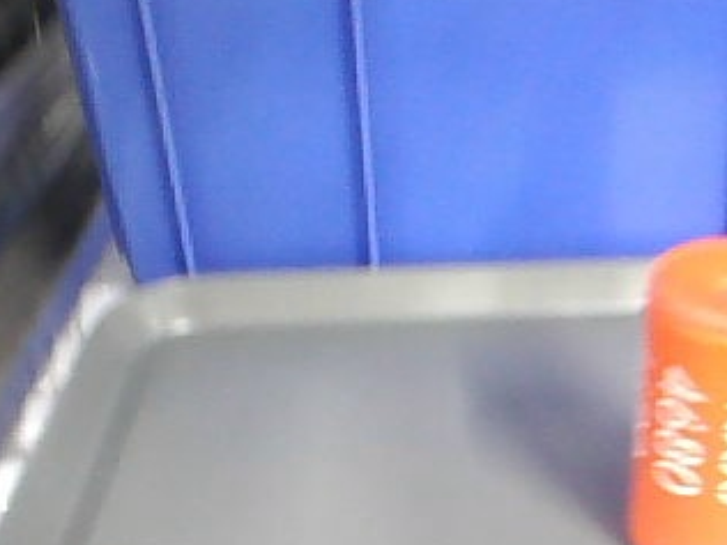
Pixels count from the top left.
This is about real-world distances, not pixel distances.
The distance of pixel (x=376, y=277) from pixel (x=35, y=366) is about 120 mm.
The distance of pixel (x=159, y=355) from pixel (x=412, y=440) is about 104 mm.
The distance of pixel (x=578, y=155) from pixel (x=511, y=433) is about 110 mm.
